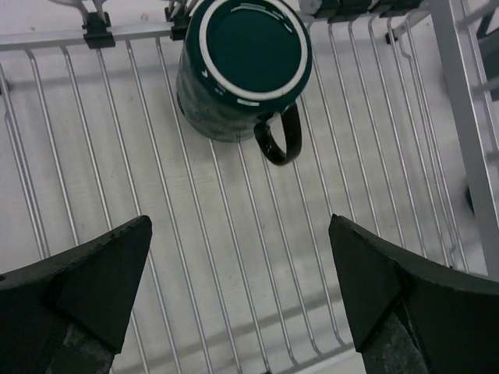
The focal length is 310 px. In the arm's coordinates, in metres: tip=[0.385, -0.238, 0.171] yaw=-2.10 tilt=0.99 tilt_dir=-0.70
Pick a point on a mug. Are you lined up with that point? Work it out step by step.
Mug: pixel (245, 66)
Where the gripper would land if lowered vertically: (204, 234)
Error right in the image ≈ 0.008 m
Error up in the image ≈ 0.102 m
Image right, in the arm's axes = (cos(yaw), sin(yaw)) = (cos(-2.10), sin(-2.10)) = (-0.505, -0.863)
Image up, in the arm's axes = (-sin(yaw), cos(yaw)) = (0.863, -0.505)
Move = error right * image right + error up * image up = 0.008 * (-0.505, -0.863) + 0.102 * (0.863, -0.505) = (0.084, -0.058) m
Goal = tip + move = (0.385, -0.238) + (0.084, -0.058) = (0.469, -0.296) m
Length of the move = sqrt(0.084^2 + (-0.058)^2) = 0.102 m
Lined up (within 0.02 m)? 0.102 >= 0.02, so no
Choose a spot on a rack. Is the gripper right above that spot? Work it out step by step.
Rack: pixel (239, 296)
Where the gripper would land if lowered vertically: (204, 234)
Error right in the image ≈ 0.037 m
Error up in the image ≈ -0.062 m
Image right, in the arm's axes = (cos(yaw), sin(yaw)) = (cos(-2.10), sin(-2.10)) = (-0.505, -0.863)
Image up, in the arm's axes = (-sin(yaw), cos(yaw)) = (0.863, -0.505)
Move = error right * image right + error up * image up = 0.037 * (-0.505, -0.863) + (-0.062) * (0.863, -0.505) = (-0.072, -0.001) m
Goal = tip + move = (0.385, -0.238) + (-0.072, -0.001) = (0.313, -0.239) m
Length of the move = sqrt((-0.072)^2 + (-0.001)^2) = 0.072 m
Lined up (within 0.02 m)? 0.072 >= 0.02, so no
